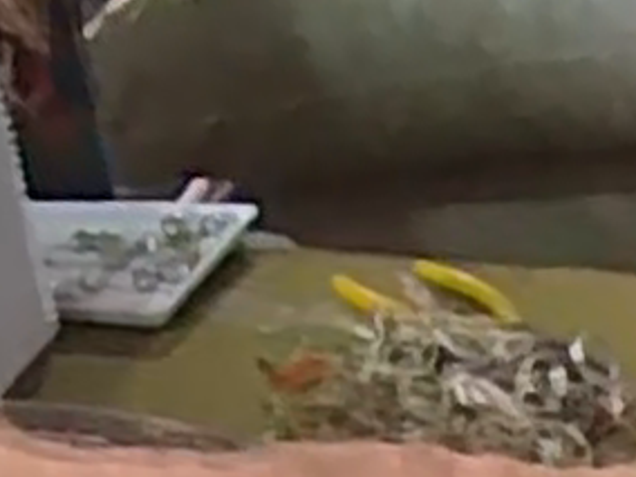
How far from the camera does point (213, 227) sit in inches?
26.99

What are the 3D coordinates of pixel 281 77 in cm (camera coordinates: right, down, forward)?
(-2.8, -12.5, 132.9)

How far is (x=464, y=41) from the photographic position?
1.263 metres

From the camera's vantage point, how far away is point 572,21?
4.147 feet

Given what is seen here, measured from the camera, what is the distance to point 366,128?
1388 mm

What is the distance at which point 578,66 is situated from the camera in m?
1.285

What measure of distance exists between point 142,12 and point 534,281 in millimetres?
691

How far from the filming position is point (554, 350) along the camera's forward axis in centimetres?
58.4

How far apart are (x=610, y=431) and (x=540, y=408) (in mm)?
44

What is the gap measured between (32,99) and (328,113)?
468 mm

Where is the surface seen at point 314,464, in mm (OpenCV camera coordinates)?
(-1, 61, 465)

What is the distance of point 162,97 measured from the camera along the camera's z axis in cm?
136.2

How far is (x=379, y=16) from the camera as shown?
1.260m

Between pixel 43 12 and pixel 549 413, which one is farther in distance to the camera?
pixel 43 12

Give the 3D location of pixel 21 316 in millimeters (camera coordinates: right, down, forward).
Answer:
(-105, 28, 621)

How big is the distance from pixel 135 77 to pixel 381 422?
31.65 inches

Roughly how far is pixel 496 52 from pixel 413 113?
114mm

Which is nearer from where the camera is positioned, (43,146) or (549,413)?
(549,413)

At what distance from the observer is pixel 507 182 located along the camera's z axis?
4.767 ft

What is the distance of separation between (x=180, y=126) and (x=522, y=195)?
30.4 centimetres
